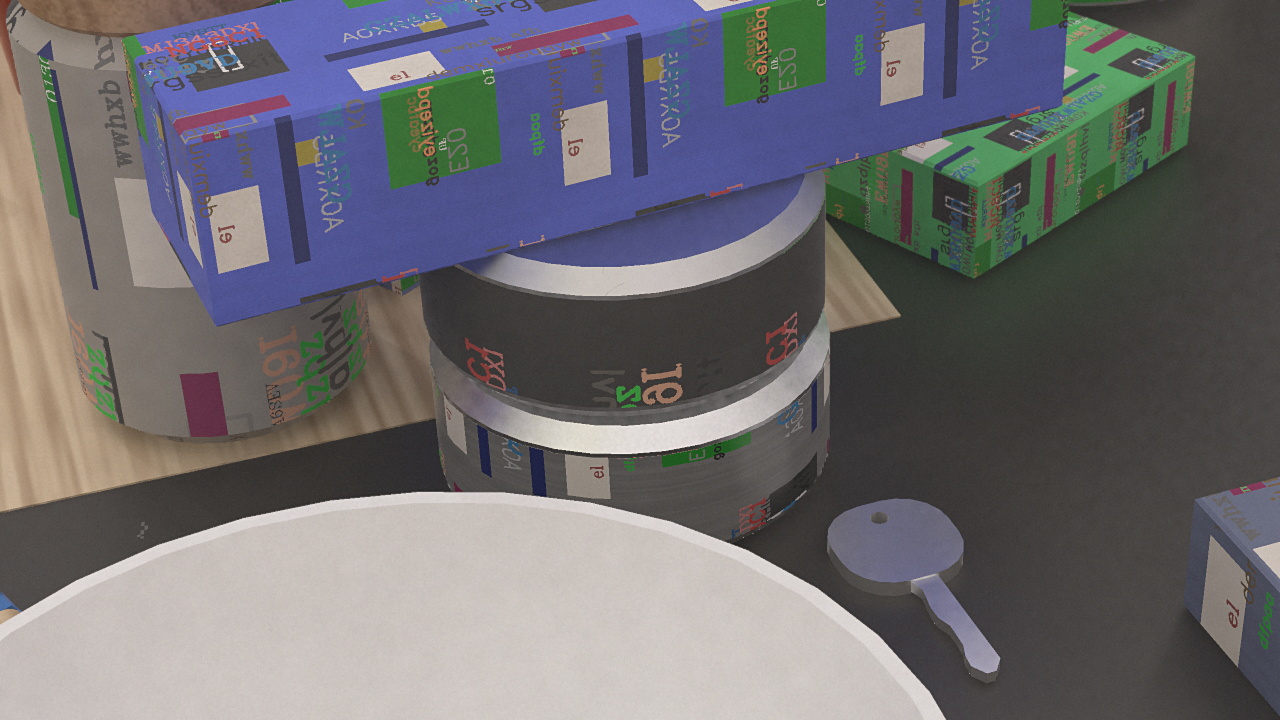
Operator: what's the real distance the key seen at <910, 564> to the surface at <1193, 146>
Give it in cm.
Robot: Approx. 19.7cm.
Operator: Tell me how far it is between the surface at <737, 506> and the box seen at <533, 120>. Give it in cm.
Robot: Approx. 9.3cm.
Operator: What is the distance between the camera and the key seen at <910, 564>? Give it in cm.
Robot: Approx. 49.6cm.
Operator: How far does the box seen at <533, 120> lie from the point of view of this shot? Give it in cm.
Robot: Approx. 46.1cm.
Operator: Is the surface at <555, 595> more distant from the camera than 30cm?
Robot: Yes.
Operator: Could you check which is nearer to the camera, the surface at <1193, 146> or the surface at <591, 79>?
Robot: The surface at <591, 79>.
Operator: Could you check if the surface at <424, 430> is closer to the camera than 100cm?
Robot: Yes.
Operator: distance camera the surface at <737, 506>
Give it in cm.
Robot: Approx. 49.8cm.
